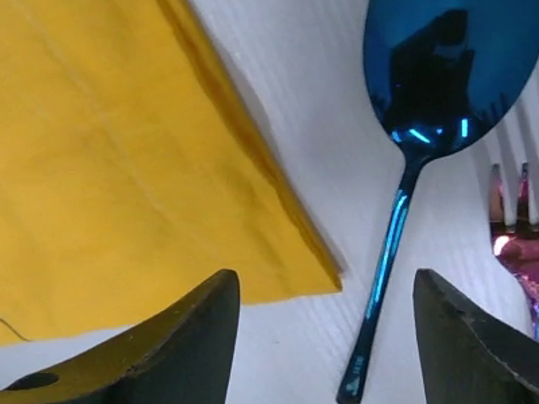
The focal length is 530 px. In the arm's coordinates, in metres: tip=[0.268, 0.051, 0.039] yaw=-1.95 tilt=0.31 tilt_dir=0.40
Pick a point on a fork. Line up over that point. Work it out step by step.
Fork: at (536, 251)
Spot straight below the gripper: (344, 217)
Gap right in the picture ≈ 0.060 m
Gap up in the picture ≈ 0.000 m
Picture right, in the arm's axes = (cos(yaw), sin(yaw)) = (cos(-1.95), sin(-1.95)) = (-0.370, -0.929)
Picture up, in the arm's axes = (-sin(yaw), cos(yaw)) = (0.929, -0.370)
Move = gap right * picture right + gap up * picture up = 0.060 * (-0.370, -0.929) + 0.000 * (0.929, -0.370) = (-0.022, -0.056) m
Target = tip + move = (0.268, 0.051) + (-0.022, -0.056) = (0.246, -0.005) m
Length of the move = sqrt((-0.022)^2 + (-0.056)^2) = 0.060 m
Already lined up (within 0.02 m)? 0.060 >= 0.02, so no
